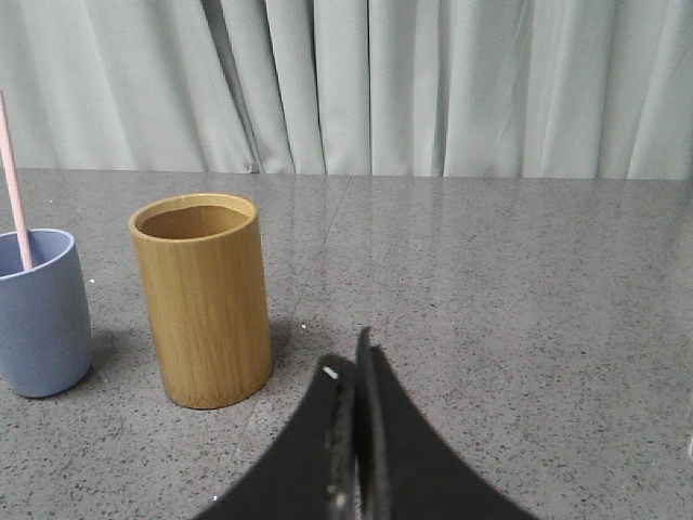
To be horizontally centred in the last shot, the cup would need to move right.
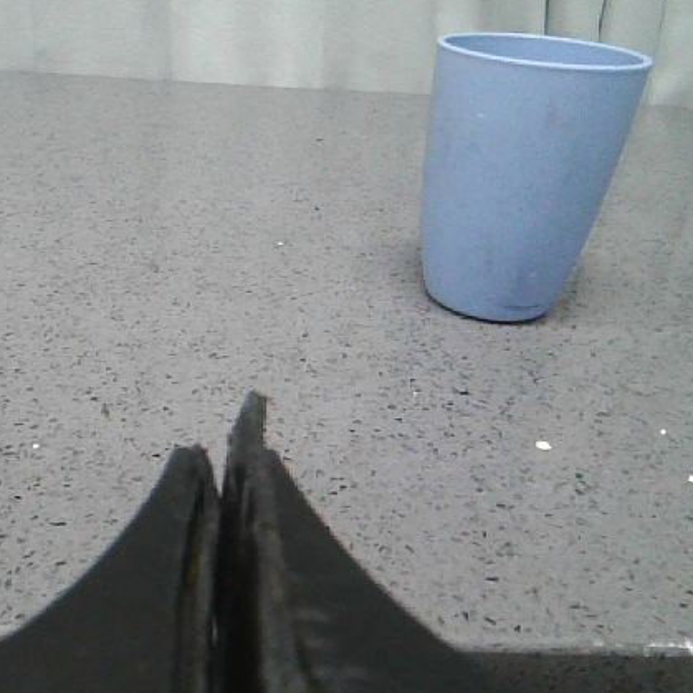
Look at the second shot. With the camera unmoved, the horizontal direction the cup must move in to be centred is left.
